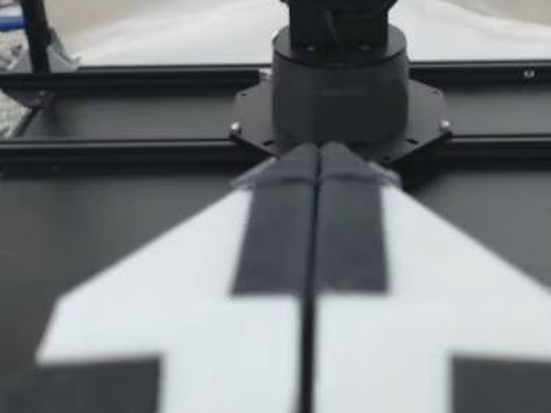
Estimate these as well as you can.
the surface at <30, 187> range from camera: 84 cm
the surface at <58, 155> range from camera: 88 cm
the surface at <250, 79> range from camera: 103 cm
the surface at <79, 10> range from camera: 112 cm
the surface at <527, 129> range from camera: 90 cm
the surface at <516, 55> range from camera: 109 cm
